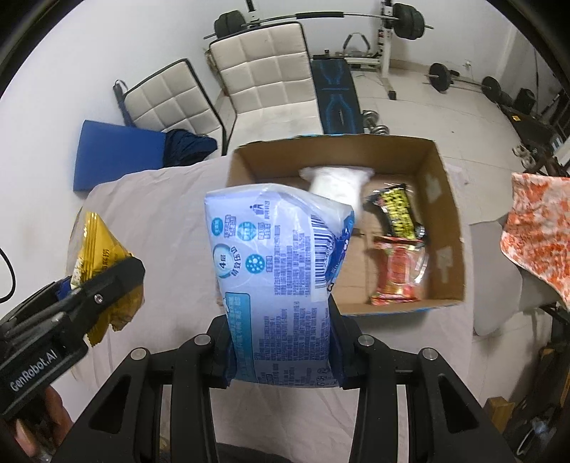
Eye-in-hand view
What's the distance from my viewpoint to the spot at pixel column 361, row 172? Report lengths in cm. Roughly is fine. Use a full sentence.
=> From the lens, the spot at pixel column 361, row 172 is about 34 cm away.
How much is the distance from the spot at pixel column 361, row 172 to the spot at pixel column 156, row 331? Report lengths in cm. Roughly is fine. Use a full sentence.
=> The spot at pixel column 361, row 172 and the spot at pixel column 156, row 331 are 50 cm apart.
Is the gap between the camera and the spot at pixel column 404, row 123 smaller than 90 cm? (yes/no)
=> No
Could you figure out which of the spot at pixel column 314, row 110 and the spot at pixel column 133, row 348 is farther away? Use a full sentence.
=> Of the spot at pixel column 314, row 110 and the spot at pixel column 133, row 348, the more distant from the viewpoint is the spot at pixel column 314, row 110.
does the spot at pixel column 156, row 331 sit closer to the lens than the spot at pixel column 356, row 103 does
(yes/no)
=> Yes
